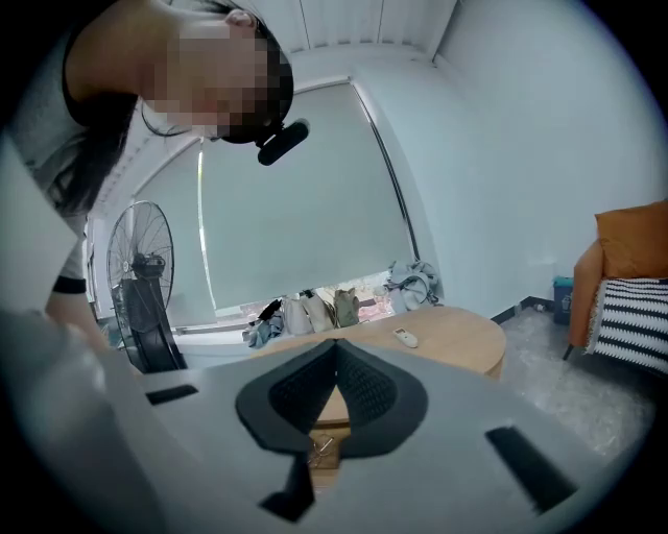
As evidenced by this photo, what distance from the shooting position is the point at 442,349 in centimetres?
38.7

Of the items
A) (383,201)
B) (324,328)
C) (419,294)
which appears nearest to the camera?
(419,294)

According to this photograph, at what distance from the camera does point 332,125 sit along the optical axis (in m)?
1.158

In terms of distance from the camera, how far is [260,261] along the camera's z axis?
120.1 centimetres

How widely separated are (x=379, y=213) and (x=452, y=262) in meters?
0.630

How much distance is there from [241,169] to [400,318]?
1704mm

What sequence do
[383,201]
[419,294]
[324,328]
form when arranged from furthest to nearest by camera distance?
[383,201]
[324,328]
[419,294]

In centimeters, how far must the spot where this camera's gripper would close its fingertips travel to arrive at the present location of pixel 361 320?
90.0

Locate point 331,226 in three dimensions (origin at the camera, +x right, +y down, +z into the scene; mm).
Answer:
(-36, -271, 1175)

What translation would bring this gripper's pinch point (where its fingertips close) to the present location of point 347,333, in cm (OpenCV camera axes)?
(5.8, 28.2, 59.7)

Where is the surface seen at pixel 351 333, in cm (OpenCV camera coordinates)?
(7.0, 32.8, 68.8)

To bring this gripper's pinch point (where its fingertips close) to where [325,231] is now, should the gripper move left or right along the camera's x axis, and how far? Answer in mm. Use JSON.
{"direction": "left", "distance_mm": 77}

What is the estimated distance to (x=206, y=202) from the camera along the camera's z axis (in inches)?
47.87

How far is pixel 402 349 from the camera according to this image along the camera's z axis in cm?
45.9

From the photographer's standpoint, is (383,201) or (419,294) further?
(383,201)

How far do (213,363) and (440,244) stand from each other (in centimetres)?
197.6

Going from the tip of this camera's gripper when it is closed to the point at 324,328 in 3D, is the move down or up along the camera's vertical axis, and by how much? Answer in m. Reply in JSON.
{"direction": "down", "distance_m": 0.353}

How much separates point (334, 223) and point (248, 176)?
2.940ft

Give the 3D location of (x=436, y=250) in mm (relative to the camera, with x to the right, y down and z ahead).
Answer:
(632, -73, 889)

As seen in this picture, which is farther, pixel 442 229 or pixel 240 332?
pixel 240 332

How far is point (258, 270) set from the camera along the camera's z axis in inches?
47.36

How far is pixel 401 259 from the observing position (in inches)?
45.81

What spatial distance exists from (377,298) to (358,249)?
0.395 m

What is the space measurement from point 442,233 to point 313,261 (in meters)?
0.916

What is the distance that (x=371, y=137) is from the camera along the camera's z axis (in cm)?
114.8

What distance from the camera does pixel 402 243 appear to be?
116.1 cm

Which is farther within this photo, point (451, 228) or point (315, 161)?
point (315, 161)
